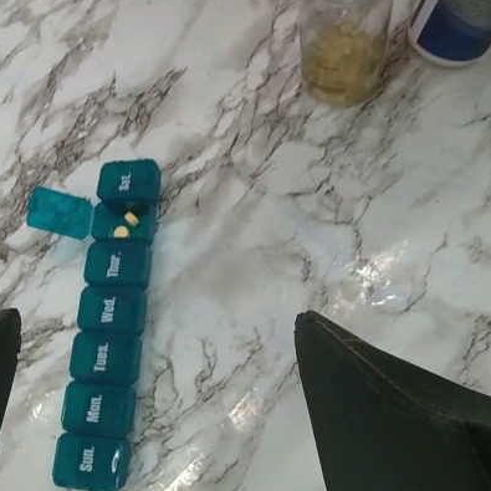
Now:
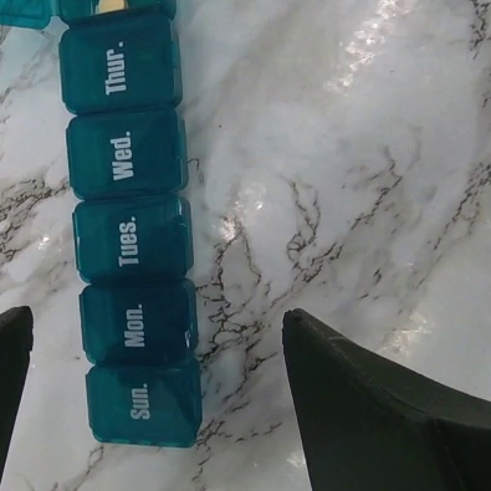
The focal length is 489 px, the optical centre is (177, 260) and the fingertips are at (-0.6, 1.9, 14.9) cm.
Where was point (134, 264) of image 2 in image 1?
[102, 370]
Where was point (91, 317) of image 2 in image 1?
[70, 399]
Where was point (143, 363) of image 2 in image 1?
[95, 433]
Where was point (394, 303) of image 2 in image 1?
[253, 421]
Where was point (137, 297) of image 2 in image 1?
[99, 390]
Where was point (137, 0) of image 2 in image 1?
[135, 233]
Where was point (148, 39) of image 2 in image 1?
[134, 252]
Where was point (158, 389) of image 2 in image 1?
[100, 451]
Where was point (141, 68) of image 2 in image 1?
[127, 266]
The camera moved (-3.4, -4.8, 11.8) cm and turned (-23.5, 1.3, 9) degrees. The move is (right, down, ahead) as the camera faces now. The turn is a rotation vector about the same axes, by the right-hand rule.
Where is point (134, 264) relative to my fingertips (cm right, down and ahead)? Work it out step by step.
Match in image 1: (102, 370)
Lens distortion: small
Without the rotation = (102, 370) rotated by (23.5, -1.3, -9) degrees = (94, 179)
Shift in y = 179 - 264 = -85 px
Pixels from centre = 179 - 260 = -81 px
Depth = (focal length * move down - pixels from centre * move ahead) / shift = (489 * (-4.8) - (-81) * 11.8) / (-85) = (-2347.2 - (-955.8)) / (-85) = -1391.4 / (-85) = 16.4 cm
Right of the camera = (x - centre x) * depth / focal length = (134 - 177) * 16.4 / 489 = -1.4 cm
Down from the camera = (y - centre y) * depth / focal length = (264 - 260) * 16.4 / 489 = 0.1 cm
Offset = (right, down, depth) - fingertips = (-1.4, 0.1, 16.4) - (-0.6, 1.9, 14.9) = (-0.8, -1.8, 1.5) cm
Would closing now pinch that exact spot? no
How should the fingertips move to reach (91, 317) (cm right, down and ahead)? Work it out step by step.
Match in image 1: (70, 399)
Lens distortion: small
Without the rotation = (70, 399) rotated by (23.5, -1.3, -9) degrees = (69, 211)
Shift in y = 211 - 317 = -106 px
Pixels from centre = 211 - 260 = -49 px
Depth = (focal length * move down - pixels from centre * move ahead) / shift = (489 * (-4.8) - (-49) * 11.8) / (-106) = (-2347.2 - (-578.2)) / (-106) = -1769 / (-106) = 16.7 cm
Right of the camera = (x - centre x) * depth / focal length = (91 - 177) * 16.7 / 489 = -2.9 cm
Down from the camera = (y - centre y) * depth / focal length = (317 - 260) * 16.7 / 489 = 1.9 cm
Offset = (right, down, depth) - fingertips = (-2.9, 1.9, 16.7) - (-0.6, 1.9, 14.9) = (-2.3, 0.0, 1.8) cm
Would closing now pinch that exact spot? maybe
